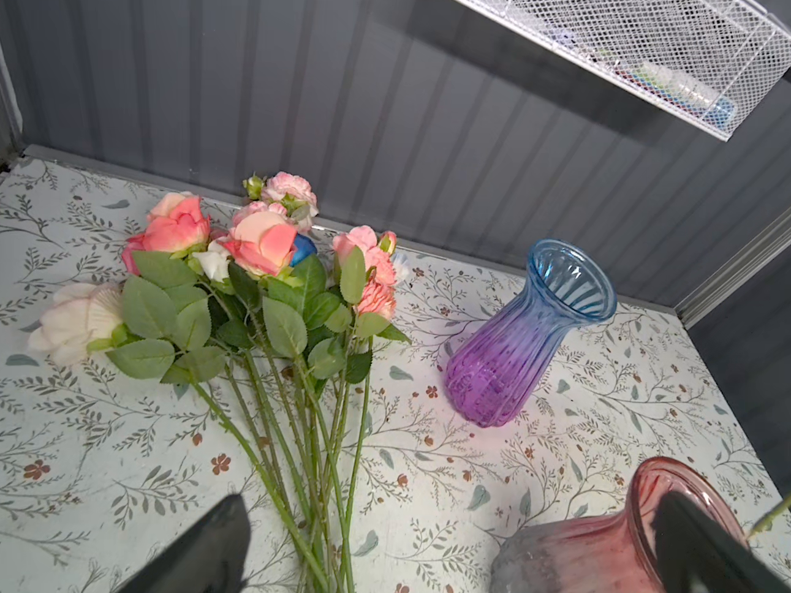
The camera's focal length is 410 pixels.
[request] If you pan a magnifier downward starting at the photo's top edge, which of the purple-blue vase located at 497,365 or the pink vase located at 575,577 does it pass over first?
[reply] the purple-blue vase
[request] Taking image rows numbered from the bottom, is the row of the pink vase located at 575,577 minus the row of the purple-blue vase located at 497,365 negative or positive?
[reply] negative
